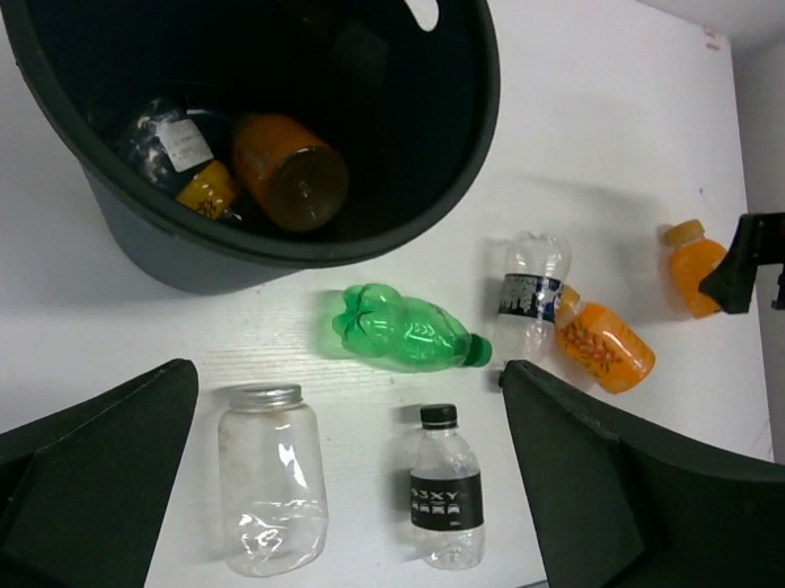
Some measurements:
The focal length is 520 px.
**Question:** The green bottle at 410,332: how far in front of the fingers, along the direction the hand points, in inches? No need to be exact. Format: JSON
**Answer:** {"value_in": 7}

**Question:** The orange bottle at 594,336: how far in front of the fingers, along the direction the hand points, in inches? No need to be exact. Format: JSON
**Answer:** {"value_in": 9}

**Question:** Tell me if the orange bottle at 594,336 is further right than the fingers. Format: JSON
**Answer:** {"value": true}

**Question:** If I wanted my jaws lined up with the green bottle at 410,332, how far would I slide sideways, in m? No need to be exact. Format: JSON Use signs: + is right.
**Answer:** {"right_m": 0.04}

